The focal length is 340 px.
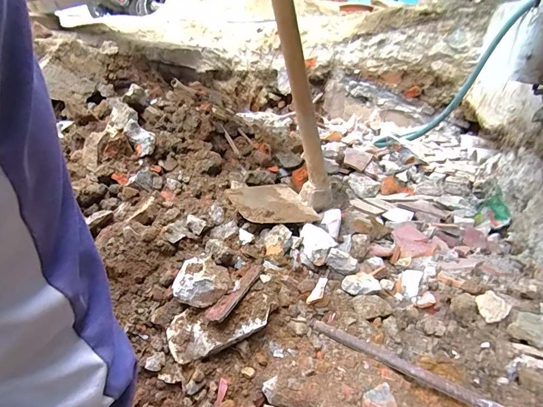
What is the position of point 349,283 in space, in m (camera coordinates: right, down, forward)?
(0.126, 0.131, 0.550)

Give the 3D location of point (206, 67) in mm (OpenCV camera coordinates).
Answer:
(-272, -565, 1414)

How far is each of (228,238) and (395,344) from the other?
1.032 ft

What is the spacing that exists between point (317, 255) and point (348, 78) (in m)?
1.322

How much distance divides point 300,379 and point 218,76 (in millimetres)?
1343

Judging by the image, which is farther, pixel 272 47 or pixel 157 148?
pixel 272 47

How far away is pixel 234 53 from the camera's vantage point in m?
1.588

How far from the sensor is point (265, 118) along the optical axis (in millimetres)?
1658

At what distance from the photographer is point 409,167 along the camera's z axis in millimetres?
1066

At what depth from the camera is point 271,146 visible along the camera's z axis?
3.209ft

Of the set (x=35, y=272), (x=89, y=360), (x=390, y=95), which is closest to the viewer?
(x=35, y=272)

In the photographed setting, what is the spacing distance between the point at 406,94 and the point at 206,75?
927 millimetres

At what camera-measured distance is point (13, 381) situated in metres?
0.165

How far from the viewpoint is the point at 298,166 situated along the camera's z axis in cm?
92.9

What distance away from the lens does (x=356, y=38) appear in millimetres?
1579

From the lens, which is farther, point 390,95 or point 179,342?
point 390,95

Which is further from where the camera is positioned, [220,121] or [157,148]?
[220,121]

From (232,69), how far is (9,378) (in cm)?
157.3

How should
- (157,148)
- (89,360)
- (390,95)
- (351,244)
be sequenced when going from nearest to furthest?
(89,360) < (351,244) < (157,148) < (390,95)

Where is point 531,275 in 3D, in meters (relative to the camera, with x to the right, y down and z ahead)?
(0.442, 0.122, 0.575)

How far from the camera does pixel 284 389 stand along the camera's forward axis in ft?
1.443

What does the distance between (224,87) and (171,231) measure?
1124mm

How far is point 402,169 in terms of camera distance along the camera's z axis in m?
1.048
